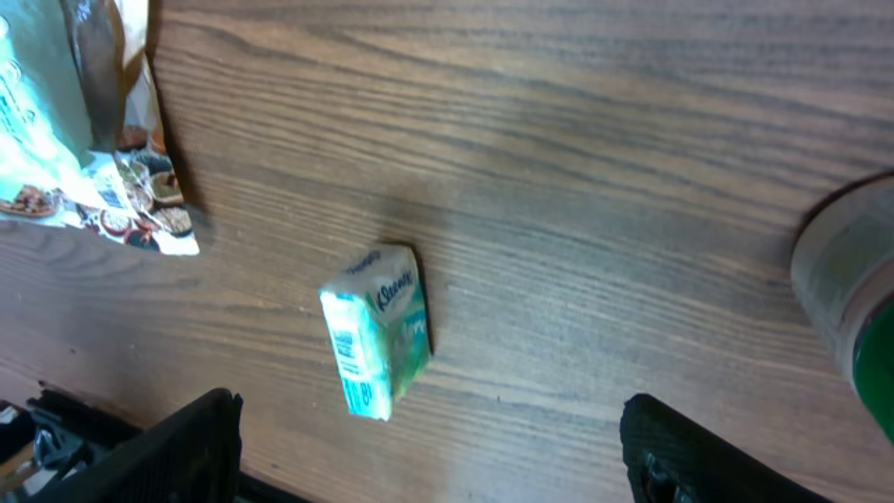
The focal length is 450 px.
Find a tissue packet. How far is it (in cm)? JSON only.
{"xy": [373, 298], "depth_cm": 19.9}
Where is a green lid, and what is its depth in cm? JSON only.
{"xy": [873, 361], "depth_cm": 11.9}
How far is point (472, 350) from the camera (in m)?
0.251
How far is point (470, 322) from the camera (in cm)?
24.3
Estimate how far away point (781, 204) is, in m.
0.169
